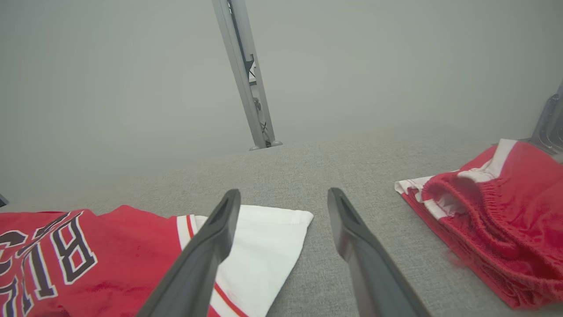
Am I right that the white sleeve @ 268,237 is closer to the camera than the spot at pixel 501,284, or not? no
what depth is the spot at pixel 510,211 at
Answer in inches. 6.6 inches
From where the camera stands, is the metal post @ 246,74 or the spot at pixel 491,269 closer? the spot at pixel 491,269
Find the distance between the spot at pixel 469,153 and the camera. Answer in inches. 11.5 inches
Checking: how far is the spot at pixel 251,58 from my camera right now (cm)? 60.4 centimeters
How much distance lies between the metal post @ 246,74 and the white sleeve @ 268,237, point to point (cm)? 52.3 centimeters
